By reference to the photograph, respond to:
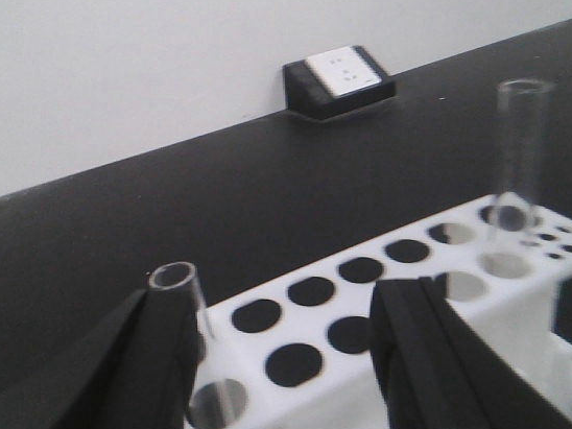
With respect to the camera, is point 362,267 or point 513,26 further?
point 513,26

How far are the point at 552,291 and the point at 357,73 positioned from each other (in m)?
0.57

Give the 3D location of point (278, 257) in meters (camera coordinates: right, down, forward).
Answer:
(-0.007, 0.036, 0.436)

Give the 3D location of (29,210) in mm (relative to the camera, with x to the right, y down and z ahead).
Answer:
(-282, -5, 566)

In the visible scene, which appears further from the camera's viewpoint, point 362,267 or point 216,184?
point 216,184

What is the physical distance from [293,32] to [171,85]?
20.2cm

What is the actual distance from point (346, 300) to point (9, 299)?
319mm

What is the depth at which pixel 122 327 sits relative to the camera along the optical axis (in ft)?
0.32

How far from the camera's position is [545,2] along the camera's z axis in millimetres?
1040

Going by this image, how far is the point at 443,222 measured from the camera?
282 millimetres

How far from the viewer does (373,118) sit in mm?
711

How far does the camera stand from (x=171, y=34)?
64.8cm

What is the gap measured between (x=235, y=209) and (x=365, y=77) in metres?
0.35

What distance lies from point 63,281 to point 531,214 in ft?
1.20

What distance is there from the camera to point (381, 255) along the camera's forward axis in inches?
10.18

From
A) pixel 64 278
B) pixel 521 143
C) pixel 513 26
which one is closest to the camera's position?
pixel 521 143

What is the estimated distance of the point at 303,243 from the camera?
45.1cm

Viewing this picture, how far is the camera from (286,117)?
75.3 centimetres

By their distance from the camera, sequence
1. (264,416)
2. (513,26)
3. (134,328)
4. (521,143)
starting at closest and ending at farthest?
(134,328) < (264,416) < (521,143) < (513,26)

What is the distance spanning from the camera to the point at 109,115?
25.31 inches

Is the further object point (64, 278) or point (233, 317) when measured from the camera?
point (64, 278)

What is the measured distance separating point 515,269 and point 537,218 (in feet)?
0.18

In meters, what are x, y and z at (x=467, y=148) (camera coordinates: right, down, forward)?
(0.207, -0.075, 0.589)
